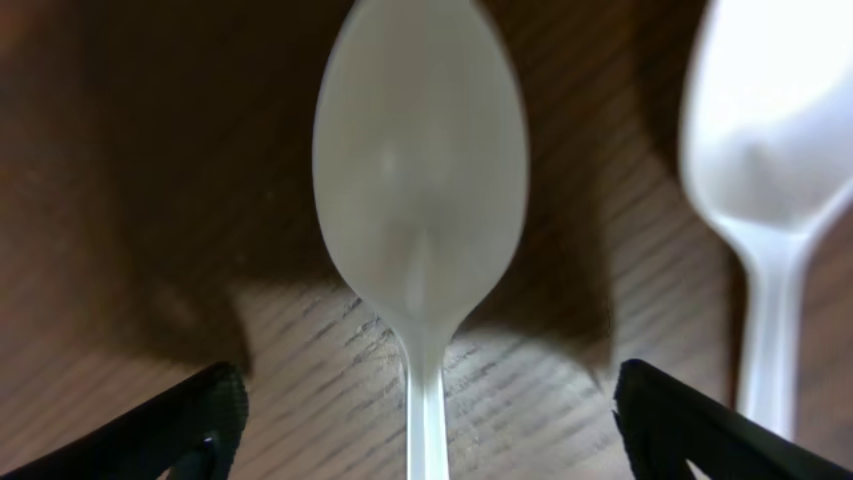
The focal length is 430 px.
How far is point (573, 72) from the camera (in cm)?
8.2
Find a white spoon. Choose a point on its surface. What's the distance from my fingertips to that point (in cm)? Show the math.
Where the fingertips would meet: at (421, 397), depth ≈ 9.5 cm
White spoon: at (421, 134), depth ≈ 7.7 cm
Forward = object depth - fingertip depth = 7.7 - 9.5 = -1.8 cm
Right of the fingertips ≈ 0.0 cm
Down from the fingertips ≈ -5.3 cm
Total distance = √(forward² + right² + down²) = √((-1.8)² + 0.0² + (-5.3)²) = 5.6 cm
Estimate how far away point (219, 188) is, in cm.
8.9
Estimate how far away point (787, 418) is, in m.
0.106
